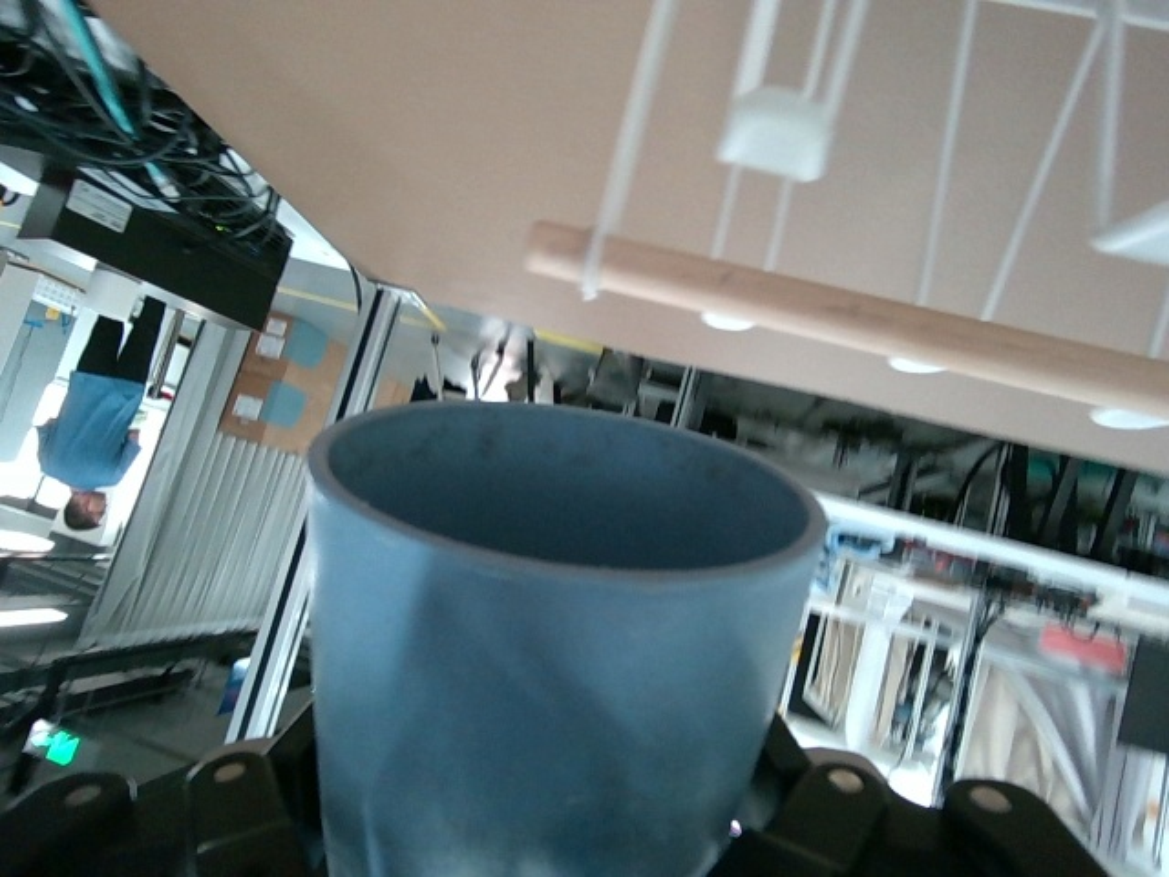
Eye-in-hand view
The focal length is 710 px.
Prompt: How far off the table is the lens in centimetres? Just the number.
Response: 24.5

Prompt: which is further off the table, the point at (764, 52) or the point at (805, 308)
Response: point at (805, 308)

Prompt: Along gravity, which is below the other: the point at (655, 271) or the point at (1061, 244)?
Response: point at (1061, 244)

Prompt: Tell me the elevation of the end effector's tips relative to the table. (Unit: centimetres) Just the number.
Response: 28.6

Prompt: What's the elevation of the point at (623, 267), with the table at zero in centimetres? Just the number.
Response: 17.6

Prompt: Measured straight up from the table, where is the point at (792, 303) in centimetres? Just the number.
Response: 17.6

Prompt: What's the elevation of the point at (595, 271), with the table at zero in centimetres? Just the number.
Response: 17.9

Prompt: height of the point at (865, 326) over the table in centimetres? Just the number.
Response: 17.7

